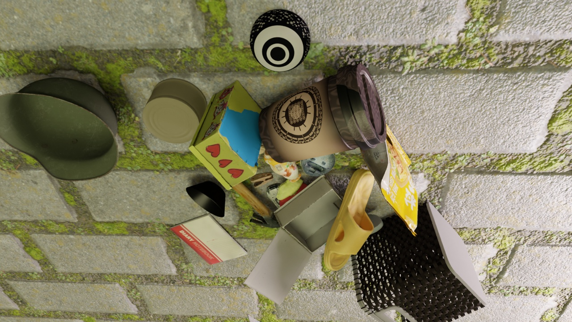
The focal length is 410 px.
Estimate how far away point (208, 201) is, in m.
1.06
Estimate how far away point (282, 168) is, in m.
0.97
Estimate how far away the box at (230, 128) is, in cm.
84.1
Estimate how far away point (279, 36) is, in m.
0.76
